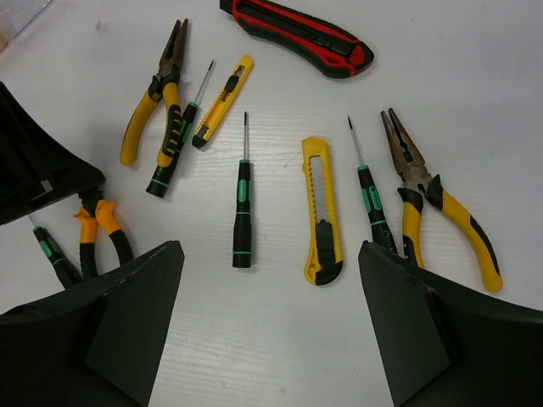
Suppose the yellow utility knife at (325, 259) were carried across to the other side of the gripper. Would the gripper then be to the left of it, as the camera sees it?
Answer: no
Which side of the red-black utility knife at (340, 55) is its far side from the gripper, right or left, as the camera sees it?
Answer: right
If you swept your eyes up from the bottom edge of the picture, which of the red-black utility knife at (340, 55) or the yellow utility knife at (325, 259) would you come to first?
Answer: the yellow utility knife
